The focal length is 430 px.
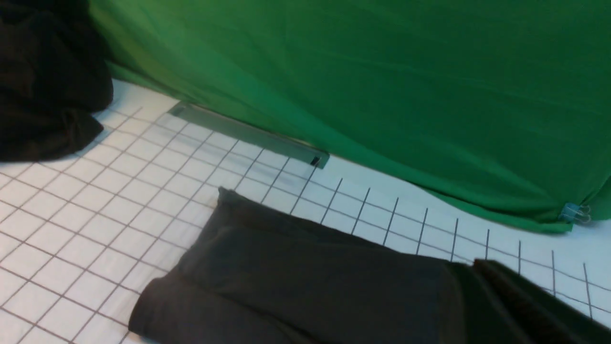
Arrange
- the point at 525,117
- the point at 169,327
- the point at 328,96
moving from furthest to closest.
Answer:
1. the point at 328,96
2. the point at 525,117
3. the point at 169,327

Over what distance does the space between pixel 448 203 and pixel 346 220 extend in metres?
0.177

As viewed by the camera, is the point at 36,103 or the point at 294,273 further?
the point at 36,103

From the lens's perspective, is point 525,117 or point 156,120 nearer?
point 525,117

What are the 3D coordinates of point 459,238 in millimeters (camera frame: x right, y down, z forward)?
(214, 87, 641)

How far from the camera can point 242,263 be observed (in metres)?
0.513

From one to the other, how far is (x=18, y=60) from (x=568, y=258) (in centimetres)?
84.6

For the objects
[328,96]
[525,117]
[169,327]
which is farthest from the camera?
[328,96]

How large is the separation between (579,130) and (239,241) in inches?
18.38

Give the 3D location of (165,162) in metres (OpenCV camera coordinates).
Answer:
(-0.234, -0.027, 0.684)

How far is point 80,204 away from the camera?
1.952 feet

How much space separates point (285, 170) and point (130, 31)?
0.365 m

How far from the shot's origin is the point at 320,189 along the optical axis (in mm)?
684

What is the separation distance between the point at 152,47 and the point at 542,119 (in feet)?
2.077

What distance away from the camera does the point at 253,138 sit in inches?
29.84

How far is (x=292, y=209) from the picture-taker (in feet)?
2.121

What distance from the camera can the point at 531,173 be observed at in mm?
639

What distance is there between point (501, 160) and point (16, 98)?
71.0 centimetres

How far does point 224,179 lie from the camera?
67.5 centimetres

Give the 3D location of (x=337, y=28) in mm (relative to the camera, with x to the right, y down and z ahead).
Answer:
(34, -219, 629)

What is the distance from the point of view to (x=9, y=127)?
23.99 inches

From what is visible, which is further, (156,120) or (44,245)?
(156,120)

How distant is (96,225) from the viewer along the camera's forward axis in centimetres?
57.4
